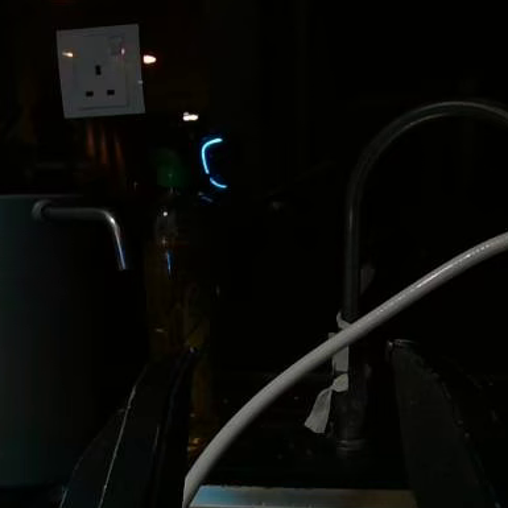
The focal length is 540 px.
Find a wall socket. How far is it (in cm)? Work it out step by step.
Position in the image: (100, 69)
Opposite edges: (96, 28), (104, 116)
Size in the image = sqrt((104 - 96)^2 + (116 - 28)^2) = 88 px
Actual size ≈ 8.1 cm
Depth = focal length * actual size / size in the image = 540 * 8.1 / 88 = 49.7 cm
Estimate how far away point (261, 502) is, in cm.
45.7
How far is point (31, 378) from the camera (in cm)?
42.9
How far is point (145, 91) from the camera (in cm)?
51.8
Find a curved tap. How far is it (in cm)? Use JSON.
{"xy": [354, 238], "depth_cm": 46.0}
